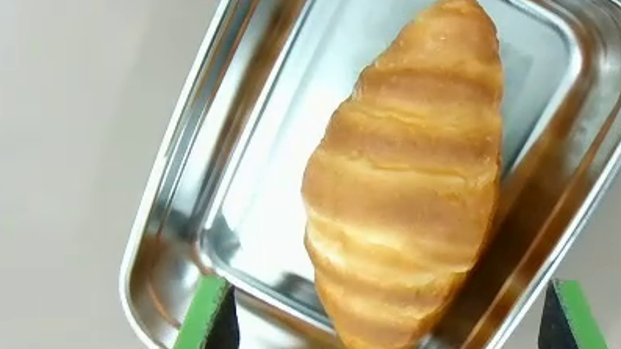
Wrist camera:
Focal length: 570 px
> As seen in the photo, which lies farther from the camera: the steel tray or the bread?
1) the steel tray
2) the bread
1
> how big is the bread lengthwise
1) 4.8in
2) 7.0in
1
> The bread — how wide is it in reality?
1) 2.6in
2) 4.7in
1
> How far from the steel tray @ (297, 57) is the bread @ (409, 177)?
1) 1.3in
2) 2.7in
2
